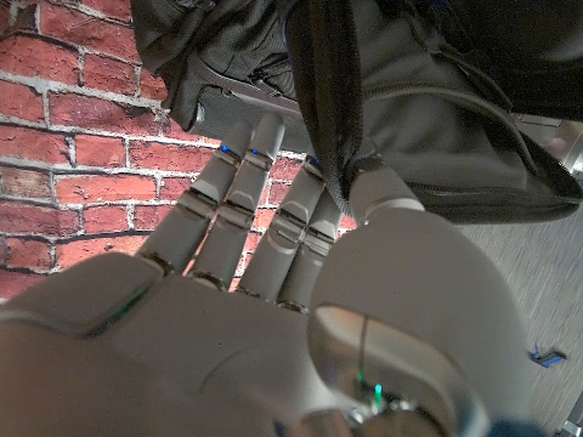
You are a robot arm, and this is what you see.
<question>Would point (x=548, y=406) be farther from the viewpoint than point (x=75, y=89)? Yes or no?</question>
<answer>Yes.</answer>
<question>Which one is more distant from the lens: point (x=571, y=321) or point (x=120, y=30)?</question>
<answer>point (x=571, y=321)</answer>
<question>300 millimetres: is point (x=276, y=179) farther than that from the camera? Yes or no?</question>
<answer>Yes.</answer>
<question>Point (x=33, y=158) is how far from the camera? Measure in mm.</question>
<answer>512</answer>
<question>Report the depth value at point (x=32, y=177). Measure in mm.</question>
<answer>521</answer>
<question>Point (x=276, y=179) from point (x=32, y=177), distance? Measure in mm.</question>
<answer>528</answer>
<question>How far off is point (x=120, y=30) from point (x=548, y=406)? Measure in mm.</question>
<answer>2555</answer>
